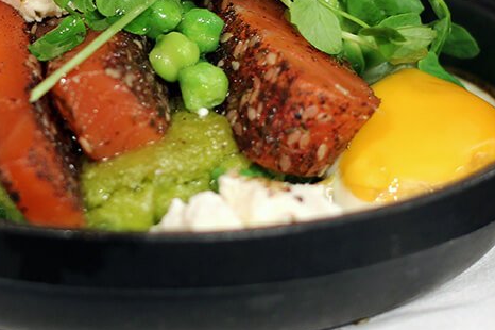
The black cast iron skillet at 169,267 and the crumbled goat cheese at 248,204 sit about 1.0 in from each other.
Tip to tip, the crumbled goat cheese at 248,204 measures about 1.5 in.
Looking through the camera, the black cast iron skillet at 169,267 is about 16.7 in away.
